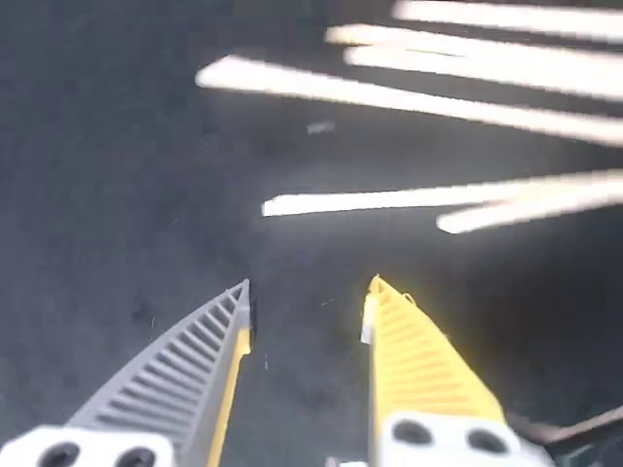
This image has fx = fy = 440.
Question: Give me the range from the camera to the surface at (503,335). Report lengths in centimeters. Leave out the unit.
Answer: 18.5

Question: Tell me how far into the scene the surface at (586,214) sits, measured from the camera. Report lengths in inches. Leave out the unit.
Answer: 6.5

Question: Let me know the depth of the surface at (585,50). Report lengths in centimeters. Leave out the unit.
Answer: 14.5

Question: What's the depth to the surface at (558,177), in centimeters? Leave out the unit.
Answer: 16.0

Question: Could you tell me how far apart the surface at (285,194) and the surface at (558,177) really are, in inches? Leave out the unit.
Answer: 3.9

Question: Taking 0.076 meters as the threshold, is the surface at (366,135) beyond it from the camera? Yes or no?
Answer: yes

